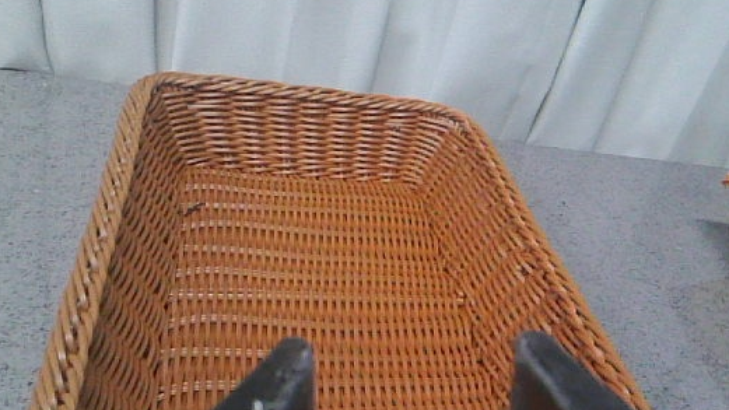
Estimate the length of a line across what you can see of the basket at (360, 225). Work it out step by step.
Actual size ≈ 24.4 cm
Edge pixels: (67, 286), (605, 336)
Apparent size = √((605 - 67)² + (336 - 286)²) = 540 px
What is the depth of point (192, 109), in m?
0.47
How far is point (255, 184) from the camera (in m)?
0.48
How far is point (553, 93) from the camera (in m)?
0.64
